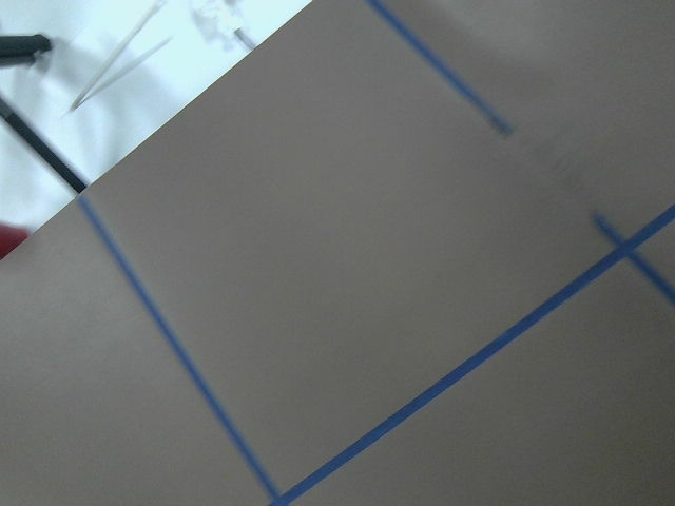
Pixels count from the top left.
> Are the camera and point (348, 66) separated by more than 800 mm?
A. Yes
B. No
B. No
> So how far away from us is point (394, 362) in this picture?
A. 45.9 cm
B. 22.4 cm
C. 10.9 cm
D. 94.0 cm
A. 45.9 cm
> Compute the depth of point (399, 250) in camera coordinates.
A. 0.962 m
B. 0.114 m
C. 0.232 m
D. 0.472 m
D. 0.472 m
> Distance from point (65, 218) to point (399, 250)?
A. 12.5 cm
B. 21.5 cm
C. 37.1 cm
C. 37.1 cm
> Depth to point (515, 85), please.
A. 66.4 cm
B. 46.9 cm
B. 46.9 cm
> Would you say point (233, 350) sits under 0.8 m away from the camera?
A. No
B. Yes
B. Yes
